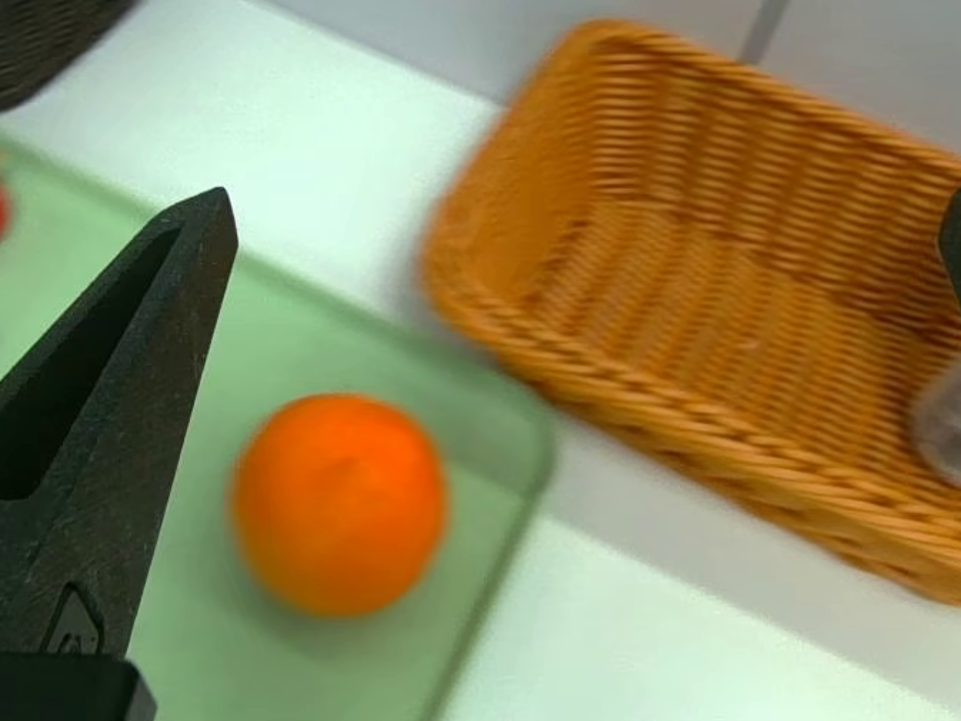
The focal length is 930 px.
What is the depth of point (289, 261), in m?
0.428
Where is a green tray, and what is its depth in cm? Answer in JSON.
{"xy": [264, 674], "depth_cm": 31.6}
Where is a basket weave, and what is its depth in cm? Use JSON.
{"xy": [677, 256], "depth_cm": 45.9}
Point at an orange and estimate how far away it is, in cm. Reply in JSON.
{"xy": [341, 477], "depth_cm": 28.9}
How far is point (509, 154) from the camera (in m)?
0.372
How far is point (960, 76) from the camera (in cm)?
39.6
